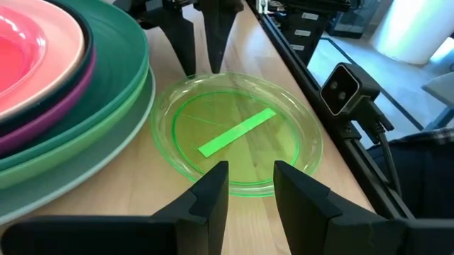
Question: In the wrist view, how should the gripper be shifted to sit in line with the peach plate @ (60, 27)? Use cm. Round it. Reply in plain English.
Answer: I'd say 14 cm to the left and 7 cm up.

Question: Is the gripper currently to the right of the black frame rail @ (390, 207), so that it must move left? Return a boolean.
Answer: False

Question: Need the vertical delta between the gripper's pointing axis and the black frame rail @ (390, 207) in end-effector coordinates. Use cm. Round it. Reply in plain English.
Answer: You need 7 cm down.

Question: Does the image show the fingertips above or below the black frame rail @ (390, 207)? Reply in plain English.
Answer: The fingertips appear above the black frame rail @ (390, 207) in the image.

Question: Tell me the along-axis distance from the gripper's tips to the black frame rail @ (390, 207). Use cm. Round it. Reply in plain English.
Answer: Still 5 cm.

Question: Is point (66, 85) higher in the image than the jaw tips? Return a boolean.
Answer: True.

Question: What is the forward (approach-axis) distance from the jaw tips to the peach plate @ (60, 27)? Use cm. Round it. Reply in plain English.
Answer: 9 cm ahead.

